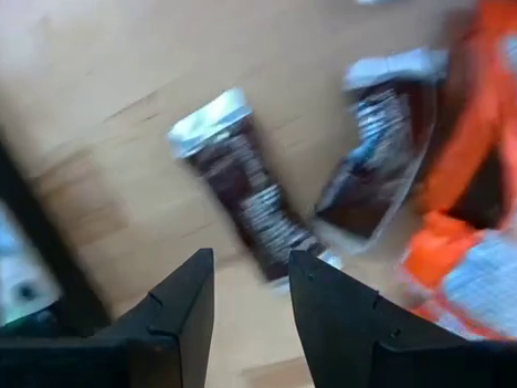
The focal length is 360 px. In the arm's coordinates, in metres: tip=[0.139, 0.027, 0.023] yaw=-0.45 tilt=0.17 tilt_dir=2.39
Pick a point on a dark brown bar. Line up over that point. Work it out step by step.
Dark brown bar: at (245, 205)
Spot straight below the gripper: (259, 232)
Offset right in the picture ≈ -0.005 m
Offset up in the picture ≈ 0.010 m
Picture right, in the arm's axes = (cos(yaw), sin(yaw)) = (cos(-0.45), sin(-0.45)) = (0.900, -0.435)
Picture up, in the arm's axes = (-sin(yaw), cos(yaw)) = (0.435, 0.900)
Move = offset right · picture right + offset up · picture up = -0.005 · (0.900, -0.435) + 0.010 · (0.435, 0.900) = (0.000, 0.011) m
Goal = tip + move = (0.139, 0.027) + (0.000, 0.011) = (0.139, 0.038) m
Length of the move = √(0.000² + 0.011²) = 0.011 m
Lined up before moving (within 0.02 m)? 0.011 < 0.02, so yes
